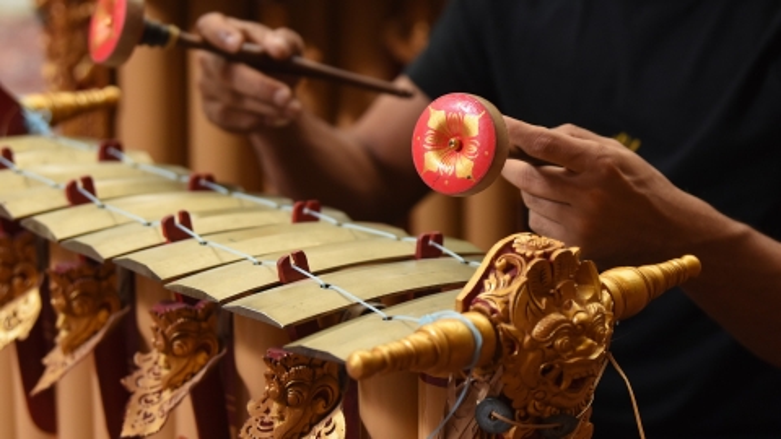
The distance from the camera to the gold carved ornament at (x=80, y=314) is 98.8 cm.
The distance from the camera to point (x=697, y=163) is 117.6 cm.
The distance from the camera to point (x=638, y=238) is 93.7 cm.
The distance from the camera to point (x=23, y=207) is 105.1 cm.
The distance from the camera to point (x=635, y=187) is 91.5 cm.
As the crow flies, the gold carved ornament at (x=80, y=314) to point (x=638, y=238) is 38.1 cm.
